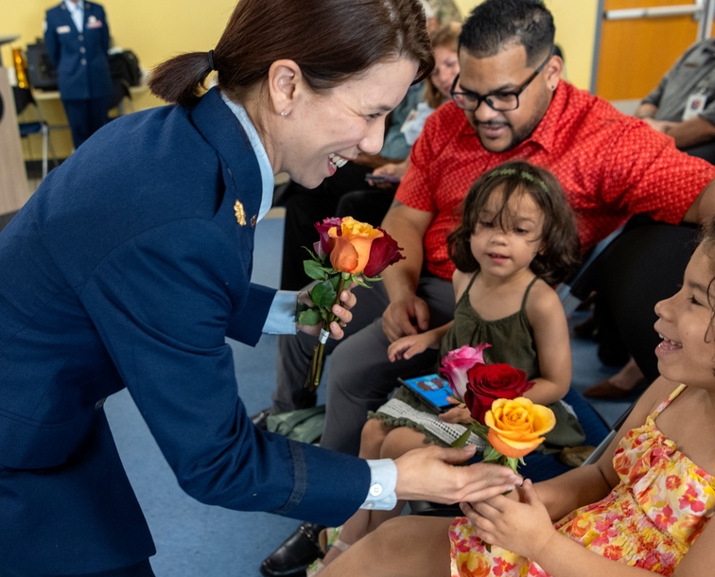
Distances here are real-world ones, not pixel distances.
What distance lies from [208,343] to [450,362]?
444mm

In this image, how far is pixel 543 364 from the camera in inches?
72.4

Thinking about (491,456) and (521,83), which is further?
(521,83)

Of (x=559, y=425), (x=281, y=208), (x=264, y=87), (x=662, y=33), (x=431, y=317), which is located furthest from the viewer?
(x=662, y=33)

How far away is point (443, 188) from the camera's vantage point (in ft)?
7.74

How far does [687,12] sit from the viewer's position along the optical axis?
24.7ft

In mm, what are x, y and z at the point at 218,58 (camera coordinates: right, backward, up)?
(-206, -1138, 342)

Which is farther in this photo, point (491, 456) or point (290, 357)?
point (290, 357)

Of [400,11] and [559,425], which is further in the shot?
[559,425]

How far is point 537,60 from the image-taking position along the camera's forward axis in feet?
7.01

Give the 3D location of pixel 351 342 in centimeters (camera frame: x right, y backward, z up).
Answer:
(-2, -225, -16)

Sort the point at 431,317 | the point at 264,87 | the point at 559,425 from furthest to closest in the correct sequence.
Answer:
1. the point at 431,317
2. the point at 559,425
3. the point at 264,87

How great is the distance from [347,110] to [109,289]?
0.41 meters

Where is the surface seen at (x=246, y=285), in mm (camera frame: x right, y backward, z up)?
(-160, -1088, 5)

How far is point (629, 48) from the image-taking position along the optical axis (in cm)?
777

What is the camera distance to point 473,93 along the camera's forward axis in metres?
2.13

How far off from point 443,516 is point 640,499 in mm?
413

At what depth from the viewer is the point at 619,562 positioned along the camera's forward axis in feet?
3.75

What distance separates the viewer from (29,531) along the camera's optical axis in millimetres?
1130

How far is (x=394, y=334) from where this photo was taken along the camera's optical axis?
7.13ft

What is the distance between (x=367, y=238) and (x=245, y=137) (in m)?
0.41

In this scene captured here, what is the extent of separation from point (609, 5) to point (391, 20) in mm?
7479

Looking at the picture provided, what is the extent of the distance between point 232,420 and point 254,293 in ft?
2.05
